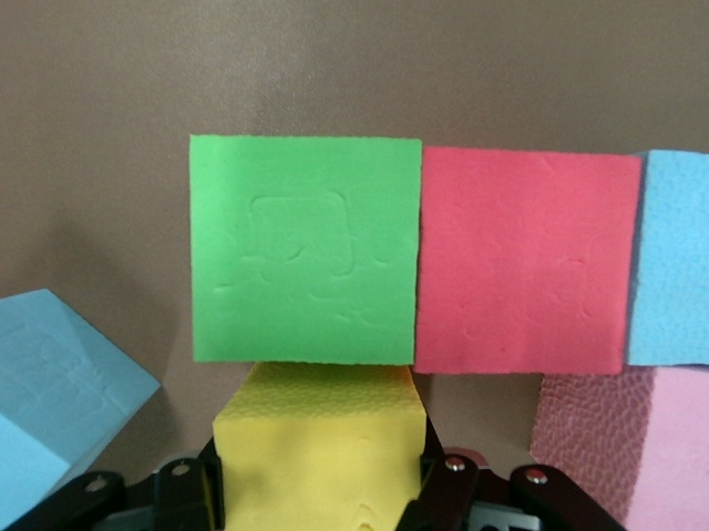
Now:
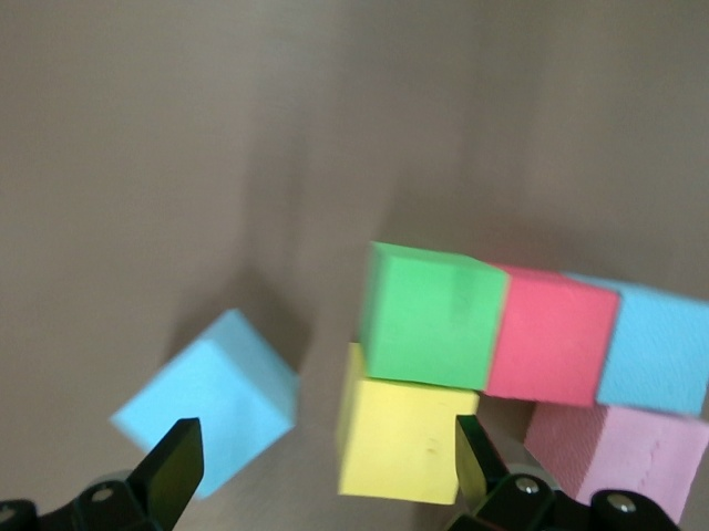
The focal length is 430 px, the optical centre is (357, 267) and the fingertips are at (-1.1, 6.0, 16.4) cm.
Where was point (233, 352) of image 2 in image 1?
out of view
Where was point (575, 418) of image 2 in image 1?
[601, 399]
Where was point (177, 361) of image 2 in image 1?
out of view
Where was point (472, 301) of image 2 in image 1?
[363, 198]
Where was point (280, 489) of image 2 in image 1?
out of view
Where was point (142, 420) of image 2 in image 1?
out of view
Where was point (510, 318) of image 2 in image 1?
[438, 222]
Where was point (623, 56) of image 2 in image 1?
out of view
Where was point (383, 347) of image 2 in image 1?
[212, 304]
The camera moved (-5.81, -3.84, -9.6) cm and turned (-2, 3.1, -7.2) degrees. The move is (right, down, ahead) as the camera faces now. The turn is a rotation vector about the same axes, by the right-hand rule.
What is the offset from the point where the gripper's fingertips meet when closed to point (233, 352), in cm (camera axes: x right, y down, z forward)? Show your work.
In image 1: out of view, so can't triangulate
Depth ~ 21.0 cm
Right of the camera = (x - centre x) * depth / focal length = (233 - 357) * 21.0 / 430 = -6.1 cm
Down from the camera = (y - centre y) * depth / focal length = (352 - 267) * 21.0 / 430 = 4.2 cm
Offset = (right, down, depth) - fingertips = (-6.1, 4.2, 21.0) - (-1.1, 6.0, 16.4) = (-5.0, -1.8, 4.6) cm
Between the fingers? no
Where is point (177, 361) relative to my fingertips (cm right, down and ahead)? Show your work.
In image 1: out of view, so can't triangulate
Depth ~ 20.0 cm
Right of the camera = (x - centre x) * depth / focal length = (177 - 357) * 20.0 / 430 = -8.4 cm
Down from the camera = (y - centre y) * depth / focal length = (361 - 267) * 20.0 / 430 = 4.4 cm
Offset = (right, down, depth) - fingertips = (-8.4, 4.4, 20.0) - (-1.1, 6.0, 16.4) = (-7.3, -1.6, 3.6) cm
Between the fingers? no
